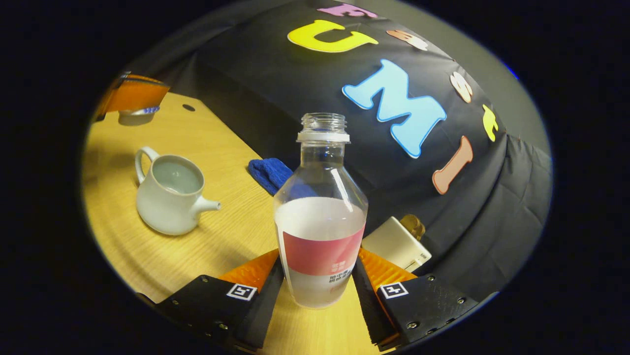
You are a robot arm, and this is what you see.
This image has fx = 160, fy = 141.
> depth from camera for point x=426, y=223
No need to be exact. Tell me briefly.
It's roughly 20 inches from the lens.
> depth from camera for point x=342, y=283
No need to be exact. Tell me briefly.
It's roughly 4 inches from the lens.
> depth from camera for point x=281, y=209
No need to be exact. Tell me briefly.
It's roughly 3 inches from the lens.
> depth from camera for point x=390, y=78
No need to be exact. Tell me briefly.
It's roughly 14 inches from the lens.
> depth from camera for point x=213, y=119
No need to be exact. Tell me briefly.
It's roughly 20 inches from the lens.
